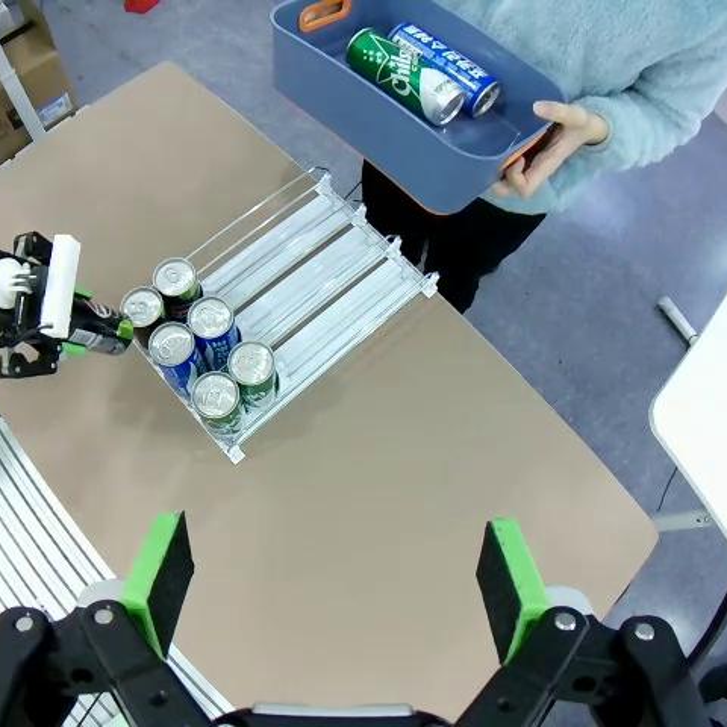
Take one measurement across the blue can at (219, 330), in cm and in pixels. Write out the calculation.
Real size ≈ 4.8 cm
Edges: (197, 341), (236, 323)
Size in the image = √((236 - 197)² + (341 - 323)²) = 43 px
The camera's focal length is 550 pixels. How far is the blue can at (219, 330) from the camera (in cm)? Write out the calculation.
Depth = focal length × real size / size in the image = 550 × 4.8 / 43 = 61.4 cm
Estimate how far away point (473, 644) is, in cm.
64.2
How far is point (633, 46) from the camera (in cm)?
45.9
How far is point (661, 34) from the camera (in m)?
0.428
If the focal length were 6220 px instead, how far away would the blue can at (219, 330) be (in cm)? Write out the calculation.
Depth = focal length × real size / size in the image = 6220 × 4.8 / 43 = 694.3 cm
